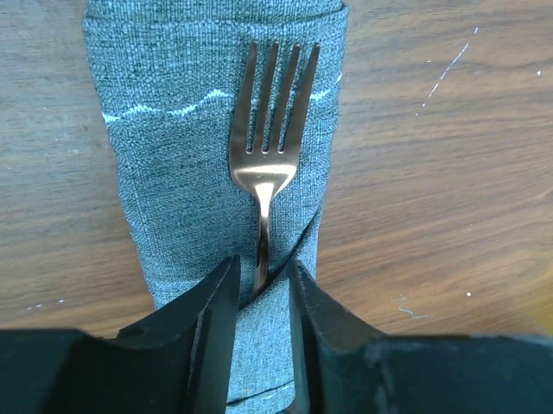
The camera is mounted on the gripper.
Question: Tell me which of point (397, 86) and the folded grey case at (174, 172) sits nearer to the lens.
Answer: the folded grey case at (174, 172)

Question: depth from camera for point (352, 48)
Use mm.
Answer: 139 millimetres, roughly.

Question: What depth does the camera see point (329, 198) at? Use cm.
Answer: Around 17.9 centimetres.

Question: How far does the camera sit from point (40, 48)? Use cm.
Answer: I'd say 10.9 centimetres.

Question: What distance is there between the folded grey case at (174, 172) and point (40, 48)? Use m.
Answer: ~0.058 metres

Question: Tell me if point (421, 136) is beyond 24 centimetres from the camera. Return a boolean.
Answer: false

